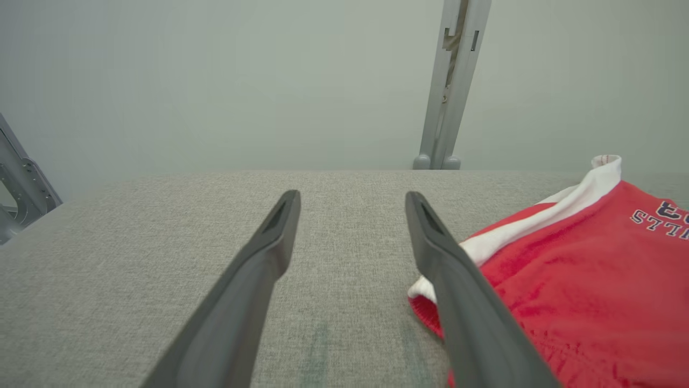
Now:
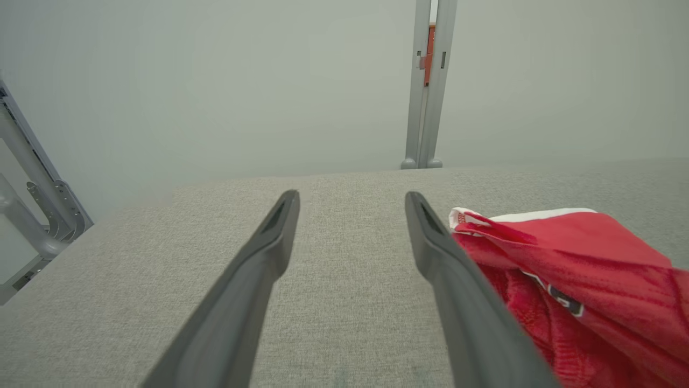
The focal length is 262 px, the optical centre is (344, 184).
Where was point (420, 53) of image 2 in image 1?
[448, 30]
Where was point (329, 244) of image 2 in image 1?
[338, 280]
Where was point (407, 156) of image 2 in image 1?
[421, 152]
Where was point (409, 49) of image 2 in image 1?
[436, 26]
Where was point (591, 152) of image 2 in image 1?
[624, 159]
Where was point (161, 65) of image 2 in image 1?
[140, 28]
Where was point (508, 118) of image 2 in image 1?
[540, 115]
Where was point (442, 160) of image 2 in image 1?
[460, 158]
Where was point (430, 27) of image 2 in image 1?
[463, 2]
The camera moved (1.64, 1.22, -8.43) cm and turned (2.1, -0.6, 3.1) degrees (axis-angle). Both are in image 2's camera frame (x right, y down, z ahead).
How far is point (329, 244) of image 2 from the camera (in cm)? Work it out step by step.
Same point in image 1: (338, 280)
Lens distortion: small
Corrected for the turn = (338, 280) rotated by (-2.1, 0.6, -3.1) degrees = (346, 291)
Shift in y = 291 − 244 = 47 px
Pixels from centre = 291 − 184 = 107 px
Depth = (focal length × move down − pixels from centre × move ahead) ÷ shift = (262 × 1.22 − 107 × (-8.43)) ÷ 47 = (319.64 − (-902.01)) ÷ 47 = 1221.65 ÷ 47 = 26.0 cm
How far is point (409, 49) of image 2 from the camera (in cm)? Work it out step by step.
Same point in image 1: (436, 26)
Lens distortion: small
Corrected for the turn = (436, 26) rotated by (-2.1, 0.6, -3.1) degrees = (429, 34)
Shift in x = 429 − 409 = 20 px
Pixels from centre = 429 − 344 = 85 px
Depth = (focal length × move right − pixels from centre × move ahead) ÷ shift = (262 × 1.64 − 85 × (-8.43)) ÷ 20 = (429.68 − (-716.55)) ÷ 20 = 1146.23 ÷ 20 = 57.3 cm
